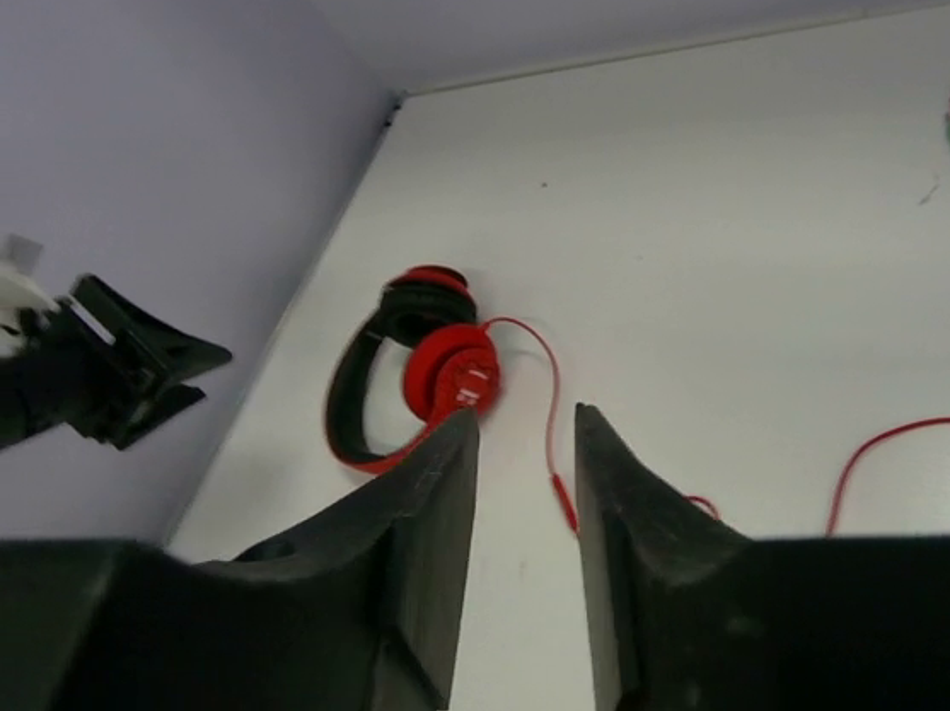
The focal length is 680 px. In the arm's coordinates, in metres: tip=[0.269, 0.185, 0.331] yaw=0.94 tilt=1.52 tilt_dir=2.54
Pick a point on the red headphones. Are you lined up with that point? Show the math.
Red headphones: pixel (427, 312)
Where the gripper would land if lowered vertically: (829, 660)
Error right in the image ≈ -0.242 m
Error up in the image ≈ 0.281 m
Image right, in the arm's axes = (cos(yaw), sin(yaw)) = (cos(0.94), sin(0.94)) = (0.590, 0.808)
Image up, in the arm's axes = (-sin(yaw), cos(yaw)) = (-0.808, 0.590)
Move = error right × image right + error up × image up = -0.242 × (0.590, 0.808) + 0.281 × (-0.808, 0.590) = (-0.370, -0.030) m
New position = tip + move = (0.269, 0.185) + (-0.370, -0.030) = (-0.101, 0.155) m
Distance to move = √((-0.370)² + (-0.030)²) = 0.371 m
Lined up (within 0.02 m)? 0.371 ≥ 0.02, so no
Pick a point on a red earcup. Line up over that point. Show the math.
Red earcup: pixel (461, 350)
Where the gripper would land if lowered vertically: (829, 660)
Error right in the image ≈ -0.206 m
Error up in the image ≈ 0.232 m
Image right, in the arm's axes = (cos(yaw), sin(yaw)) = (cos(0.94), sin(0.94)) = (0.590, 0.808)
Image up, in the arm's axes = (-sin(yaw), cos(yaw)) = (-0.808, 0.590)
Move = error right × image right + error up × image up = -0.206 × (0.590, 0.808) + 0.232 × (-0.808, 0.590) = (-0.309, -0.030) m
New position = tip + move = (0.269, 0.185) + (-0.309, -0.030) = (-0.040, 0.155) m
Distance to move = √((-0.309)² + (-0.030)²) = 0.310 m
Lined up before the move (within 0.02 m)? 0.310 ≥ 0.02, so no
